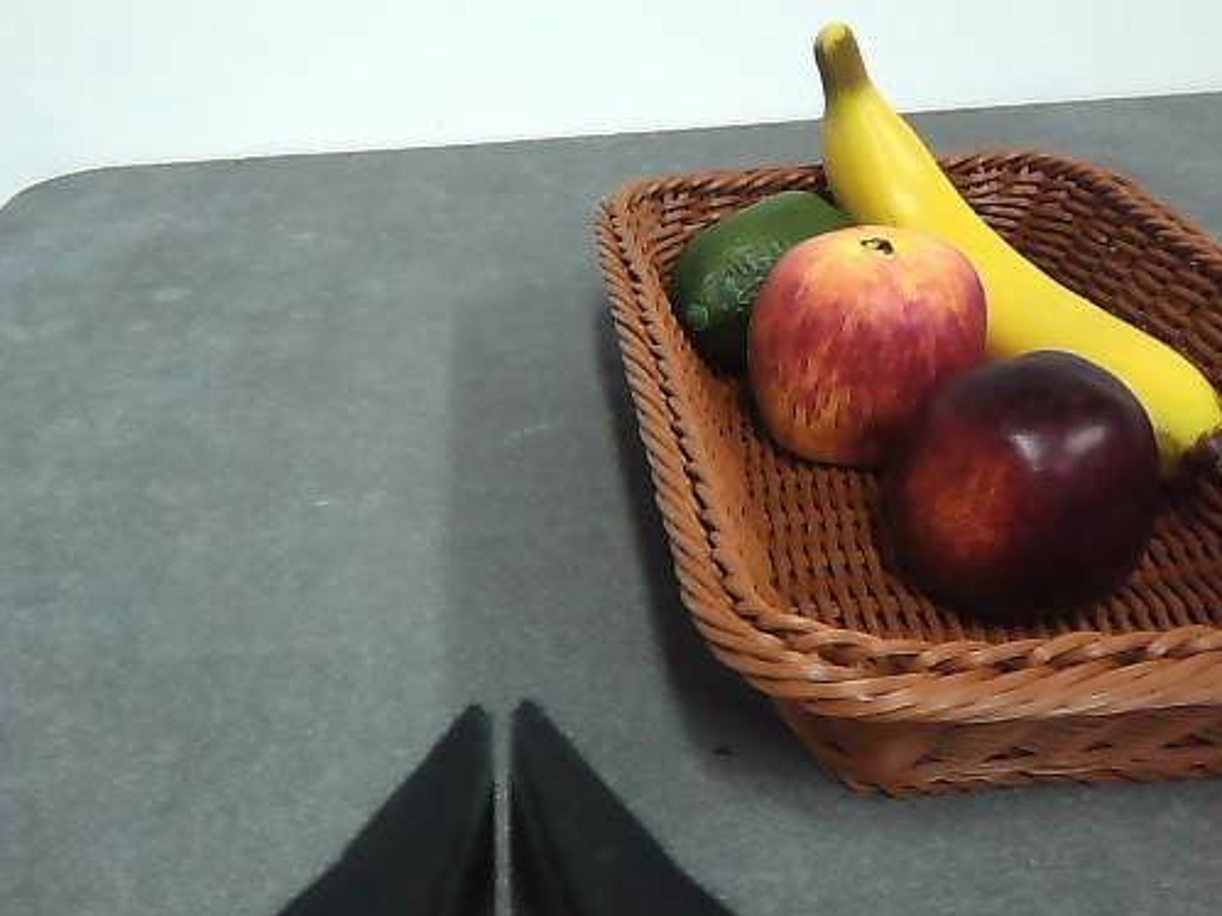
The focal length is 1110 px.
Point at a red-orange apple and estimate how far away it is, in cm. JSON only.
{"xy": [868, 314], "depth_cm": 31.6}
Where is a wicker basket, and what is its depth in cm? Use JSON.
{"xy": [912, 699], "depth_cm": 20.5}
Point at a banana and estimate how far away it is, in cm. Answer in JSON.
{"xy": [885, 175], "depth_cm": 39.4}
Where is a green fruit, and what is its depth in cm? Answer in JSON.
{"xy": [726, 260], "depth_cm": 38.6}
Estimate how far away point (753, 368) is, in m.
0.352
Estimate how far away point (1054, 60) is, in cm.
69.6
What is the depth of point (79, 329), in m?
0.499
